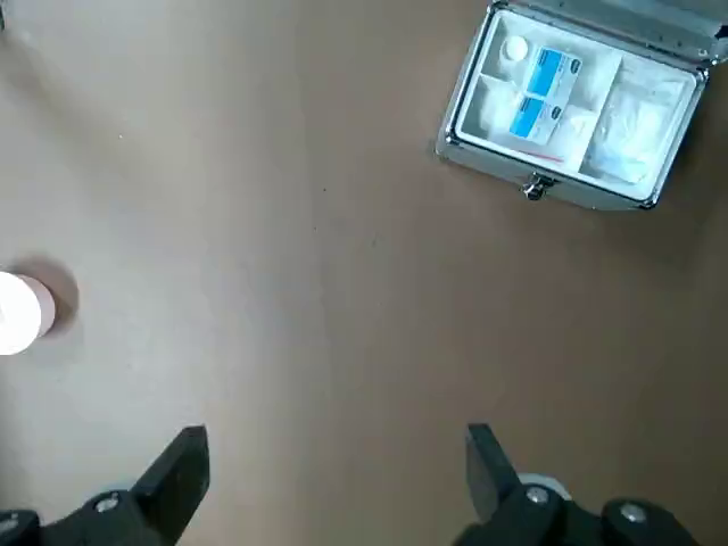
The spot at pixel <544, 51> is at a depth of 46.9 cm.
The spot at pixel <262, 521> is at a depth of 67.9 cm.
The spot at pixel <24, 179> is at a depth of 63.3 cm.
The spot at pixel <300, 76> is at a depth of 59.6 cm.
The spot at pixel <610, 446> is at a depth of 63.6 cm.
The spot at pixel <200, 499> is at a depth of 13.3 cm.
